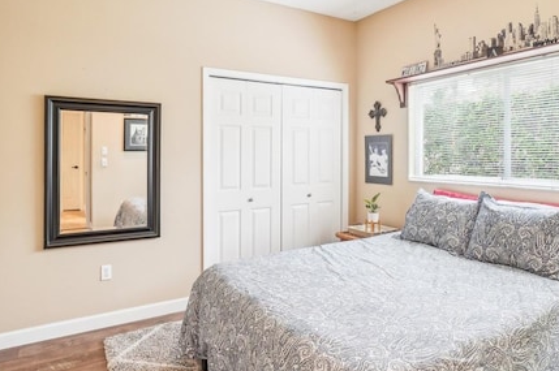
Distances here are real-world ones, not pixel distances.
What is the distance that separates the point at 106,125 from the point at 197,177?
83cm

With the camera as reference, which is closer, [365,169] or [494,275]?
[494,275]

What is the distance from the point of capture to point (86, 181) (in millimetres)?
3293

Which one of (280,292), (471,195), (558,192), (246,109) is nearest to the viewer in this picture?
(280,292)

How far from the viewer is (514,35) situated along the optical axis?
2775mm

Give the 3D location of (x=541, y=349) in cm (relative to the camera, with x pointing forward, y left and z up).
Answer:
(166, -112, -70)

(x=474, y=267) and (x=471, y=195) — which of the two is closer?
(x=474, y=267)

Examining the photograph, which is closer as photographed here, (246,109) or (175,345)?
(175,345)

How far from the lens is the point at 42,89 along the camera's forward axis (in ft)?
10.3

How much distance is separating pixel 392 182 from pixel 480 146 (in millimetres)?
1026

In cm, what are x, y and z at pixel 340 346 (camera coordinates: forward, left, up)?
(147, -22, -57)

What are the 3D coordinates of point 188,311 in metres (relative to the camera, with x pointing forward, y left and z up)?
(2.58, 0.54, -0.76)

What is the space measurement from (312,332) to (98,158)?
7.92 feet

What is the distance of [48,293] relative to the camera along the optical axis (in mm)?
3260

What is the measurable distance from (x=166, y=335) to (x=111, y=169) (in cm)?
134

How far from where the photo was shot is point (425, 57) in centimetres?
354

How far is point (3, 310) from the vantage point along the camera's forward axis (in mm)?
3140

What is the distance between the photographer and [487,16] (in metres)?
2.95

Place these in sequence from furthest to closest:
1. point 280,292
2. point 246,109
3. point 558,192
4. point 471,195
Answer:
point 246,109
point 471,195
point 558,192
point 280,292

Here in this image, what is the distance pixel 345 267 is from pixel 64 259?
7.18 ft

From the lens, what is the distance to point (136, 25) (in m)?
3.41

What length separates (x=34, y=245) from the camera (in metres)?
3.20

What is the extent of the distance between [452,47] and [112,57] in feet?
9.08
